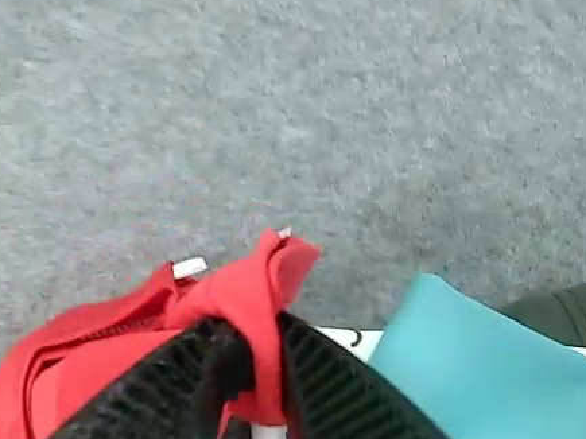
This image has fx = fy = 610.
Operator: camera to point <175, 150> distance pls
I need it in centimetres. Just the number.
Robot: 30.6
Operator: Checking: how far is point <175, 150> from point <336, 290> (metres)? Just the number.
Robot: 0.106
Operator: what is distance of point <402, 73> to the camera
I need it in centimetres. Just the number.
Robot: 31.9
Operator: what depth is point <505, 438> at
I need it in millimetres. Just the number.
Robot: 236
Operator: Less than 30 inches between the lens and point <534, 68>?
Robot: Yep
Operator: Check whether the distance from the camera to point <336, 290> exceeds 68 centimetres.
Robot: Nope
